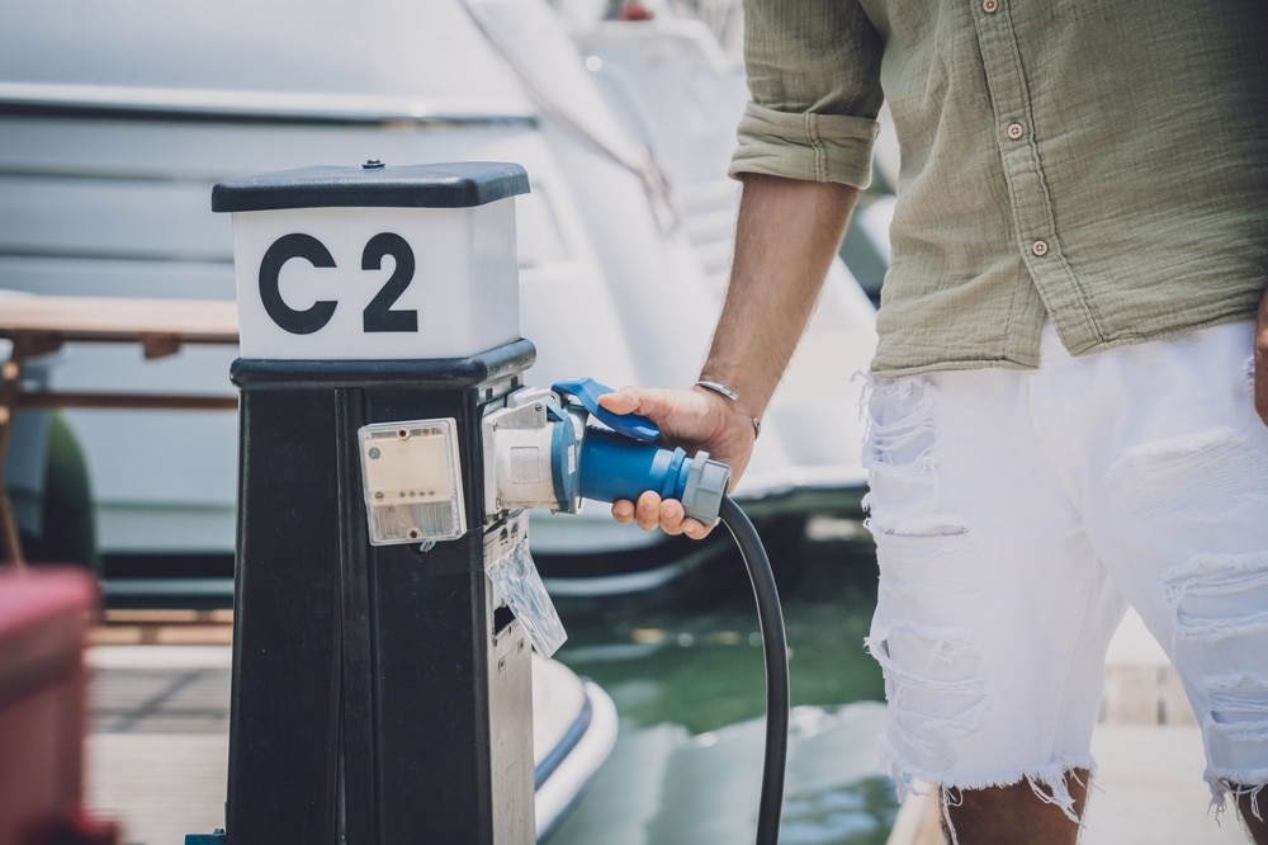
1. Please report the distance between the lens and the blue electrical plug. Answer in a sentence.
The distance from the camera to the blue electrical plug is 5.9 feet.
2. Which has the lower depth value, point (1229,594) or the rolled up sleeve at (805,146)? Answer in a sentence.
Comparing point (1229,594) and the rolled up sleeve at (805,146), the smaller distance from the camera belongs to point (1229,594).
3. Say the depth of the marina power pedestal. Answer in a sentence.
Measured from the camera, the marina power pedestal is 5.7 feet away.
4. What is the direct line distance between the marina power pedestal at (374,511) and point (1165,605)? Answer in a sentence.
A string stretched from the marina power pedestal at (374,511) to point (1165,605) would measure 2.1 feet.
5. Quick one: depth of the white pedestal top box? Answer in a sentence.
The z-distance from the camera to the white pedestal top box is 5.7 feet.
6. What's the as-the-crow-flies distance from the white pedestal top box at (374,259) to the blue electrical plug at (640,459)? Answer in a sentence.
Going straight from the white pedestal top box at (374,259) to the blue electrical plug at (640,459) covers 0.9 feet.
